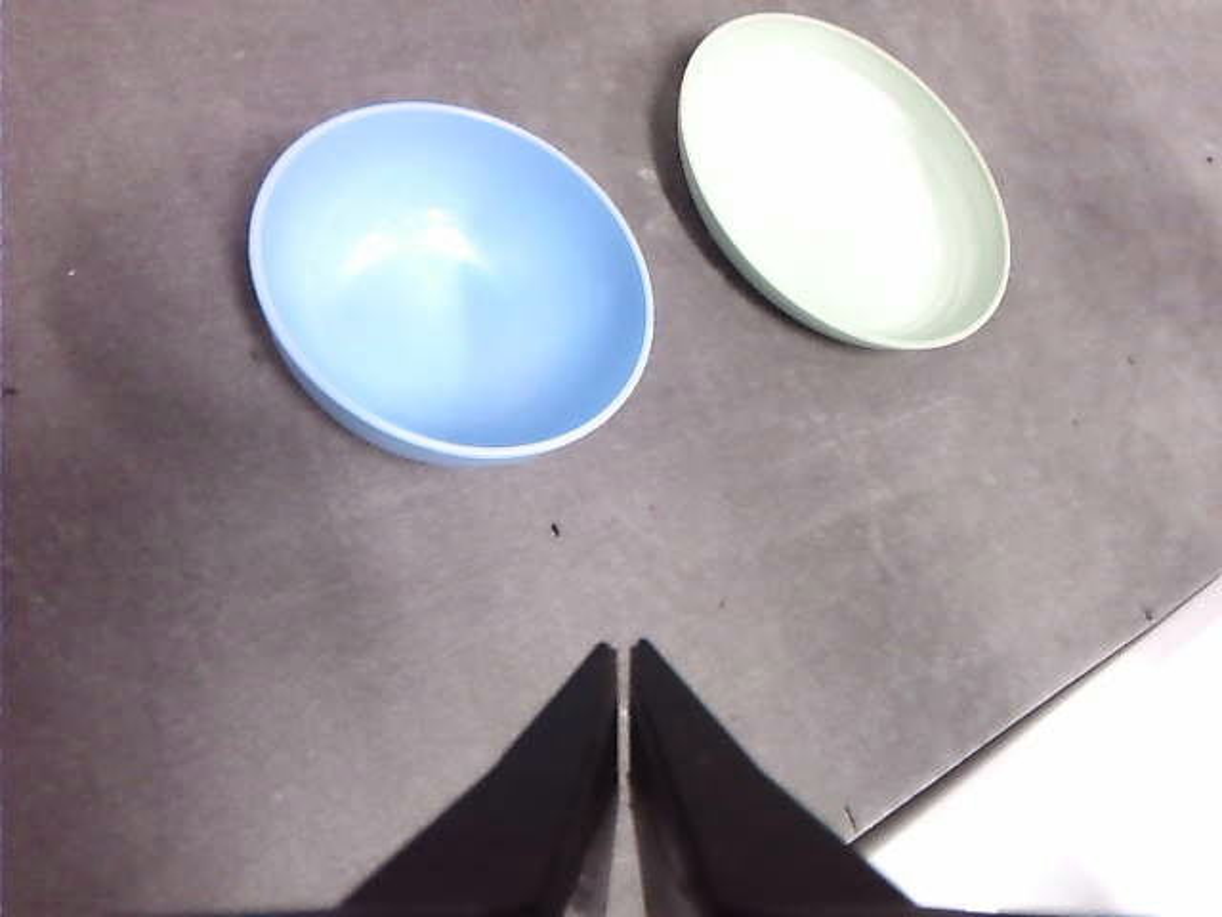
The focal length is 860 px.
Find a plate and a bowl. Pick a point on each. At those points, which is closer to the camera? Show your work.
Plate: at (841, 176), depth ≈ 47.3 cm
Bowl: at (453, 285), depth ≈ 34.1 cm
Depths: 34.1 < 47.3
Answer: bowl
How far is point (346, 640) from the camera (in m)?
0.29
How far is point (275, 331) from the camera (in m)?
0.26
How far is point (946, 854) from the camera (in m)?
0.35
